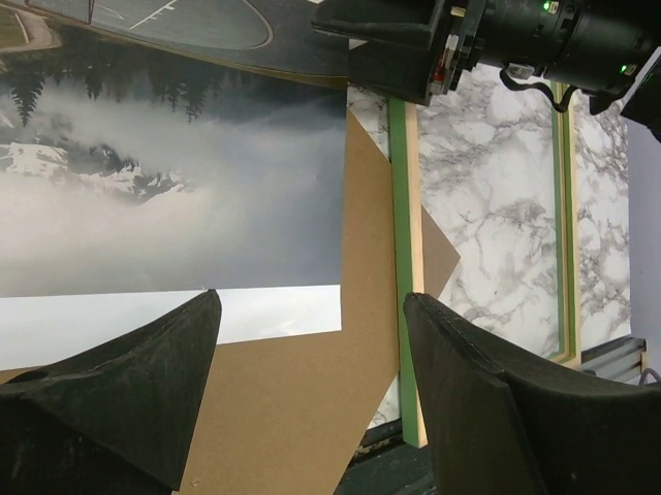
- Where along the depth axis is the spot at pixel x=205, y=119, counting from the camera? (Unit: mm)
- It's 272 mm away.
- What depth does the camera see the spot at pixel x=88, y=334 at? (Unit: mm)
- It's about 232 mm away.
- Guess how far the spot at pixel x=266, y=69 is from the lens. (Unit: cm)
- Roughly 29.8 cm from the viewpoint.
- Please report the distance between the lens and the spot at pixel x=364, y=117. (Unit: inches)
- It's 14.0 in away.
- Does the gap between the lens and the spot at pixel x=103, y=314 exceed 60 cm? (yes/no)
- no
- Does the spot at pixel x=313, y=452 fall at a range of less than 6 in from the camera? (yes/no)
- no
